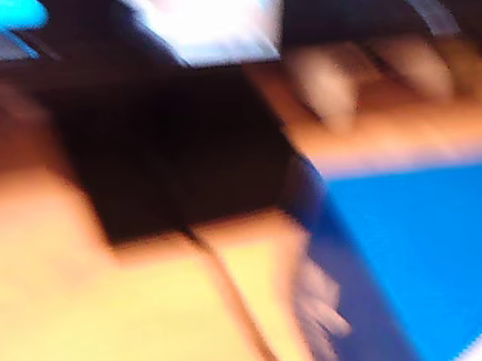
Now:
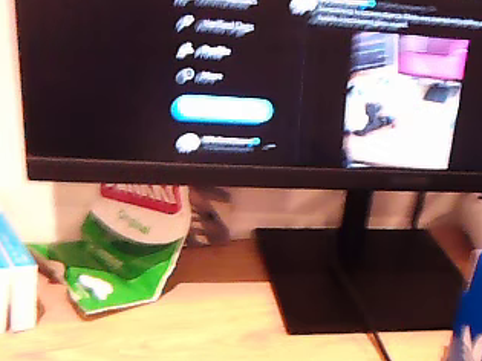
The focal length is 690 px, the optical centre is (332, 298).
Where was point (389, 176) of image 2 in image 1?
[204, 68]
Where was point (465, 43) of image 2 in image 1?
out of view
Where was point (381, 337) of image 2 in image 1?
[218, 252]
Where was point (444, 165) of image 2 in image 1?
[274, 47]
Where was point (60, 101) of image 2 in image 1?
out of view
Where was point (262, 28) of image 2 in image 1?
out of view
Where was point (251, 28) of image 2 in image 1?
out of view
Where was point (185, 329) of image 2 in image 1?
out of view
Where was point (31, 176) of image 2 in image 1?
out of view
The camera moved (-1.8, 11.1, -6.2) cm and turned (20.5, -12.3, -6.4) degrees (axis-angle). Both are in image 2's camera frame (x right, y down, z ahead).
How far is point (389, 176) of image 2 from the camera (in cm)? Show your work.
Same point in image 1: (204, 68)
Lens distortion: small
Without the rotation = (204, 68) rotated by (-20.5, 12.3, 6.4) degrees = (369, 321)
Shift in y = 321 - 176 = 145 px
Pixels from centre = 321 - 298 = 23 px
Depth = (focal length * move down - pixels from centre * move ahead) / shift = (690 * 11.1 - 23 * (-6.2)) / 145 = (7659 - (-142.6)) / 145 = 7801.6 / 145 = 53.8 cm
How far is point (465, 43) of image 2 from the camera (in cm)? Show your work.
Same point in image 1: out of view, so can't triangulate
Depth ≈ 50.8 cm
